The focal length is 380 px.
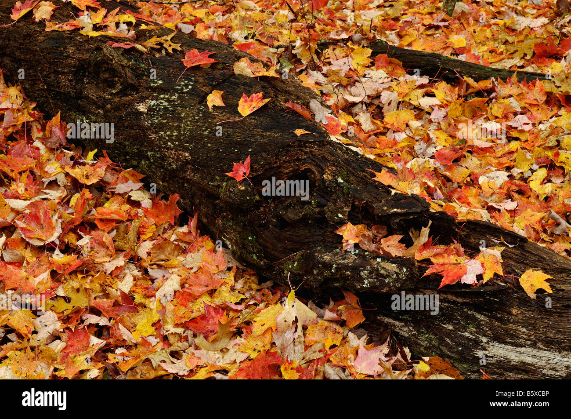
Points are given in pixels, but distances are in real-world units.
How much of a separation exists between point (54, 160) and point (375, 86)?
3.10 metres

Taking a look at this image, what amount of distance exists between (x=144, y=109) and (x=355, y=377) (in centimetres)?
228

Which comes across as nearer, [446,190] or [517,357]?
[517,357]

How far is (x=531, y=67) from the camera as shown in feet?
14.8

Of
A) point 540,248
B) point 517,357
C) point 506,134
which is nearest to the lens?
point 517,357

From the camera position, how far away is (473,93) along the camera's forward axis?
4.18 metres

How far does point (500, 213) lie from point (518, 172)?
61cm

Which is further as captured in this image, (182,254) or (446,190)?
(446,190)

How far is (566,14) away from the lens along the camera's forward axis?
5.05 m

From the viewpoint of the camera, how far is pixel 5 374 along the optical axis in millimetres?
2076

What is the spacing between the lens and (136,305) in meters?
2.47

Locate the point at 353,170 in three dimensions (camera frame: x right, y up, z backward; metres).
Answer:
(0.44, 0.25, -2.46)

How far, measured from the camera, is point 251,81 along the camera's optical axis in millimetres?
2857

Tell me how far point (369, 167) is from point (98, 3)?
2.70 metres

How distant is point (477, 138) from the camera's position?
373 centimetres

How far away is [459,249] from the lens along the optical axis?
86.7 inches

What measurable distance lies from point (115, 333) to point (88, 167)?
1.32 m

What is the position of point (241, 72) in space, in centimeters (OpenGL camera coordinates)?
(-33, 104, -290)

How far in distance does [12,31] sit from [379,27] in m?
4.00

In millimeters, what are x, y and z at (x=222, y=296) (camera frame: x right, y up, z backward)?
(-410, -573, -2494)

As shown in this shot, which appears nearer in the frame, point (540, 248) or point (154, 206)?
point (540, 248)

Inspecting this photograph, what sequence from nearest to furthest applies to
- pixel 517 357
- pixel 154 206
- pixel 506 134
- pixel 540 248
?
1. pixel 517 357
2. pixel 540 248
3. pixel 154 206
4. pixel 506 134

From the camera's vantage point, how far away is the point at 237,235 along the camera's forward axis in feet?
8.35
